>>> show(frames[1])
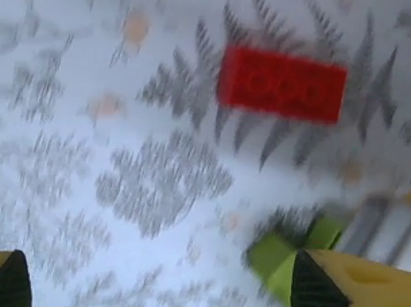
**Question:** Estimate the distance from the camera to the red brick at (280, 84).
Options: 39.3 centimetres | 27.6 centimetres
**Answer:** 27.6 centimetres

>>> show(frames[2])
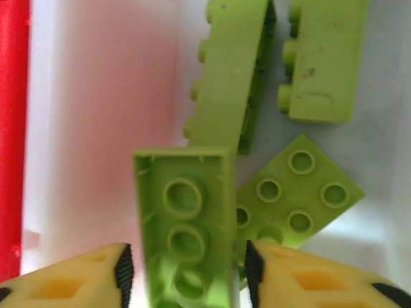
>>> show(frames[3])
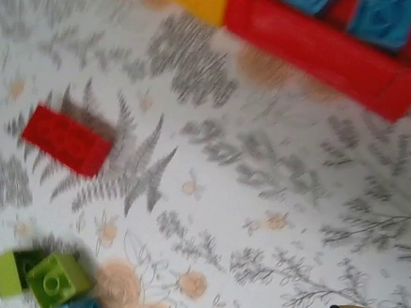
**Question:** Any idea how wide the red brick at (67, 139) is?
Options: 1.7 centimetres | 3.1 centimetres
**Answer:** 3.1 centimetres

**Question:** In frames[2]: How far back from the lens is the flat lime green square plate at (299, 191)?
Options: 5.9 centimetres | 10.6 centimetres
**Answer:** 10.6 centimetres

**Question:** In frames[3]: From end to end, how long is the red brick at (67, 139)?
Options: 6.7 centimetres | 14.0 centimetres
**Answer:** 6.7 centimetres

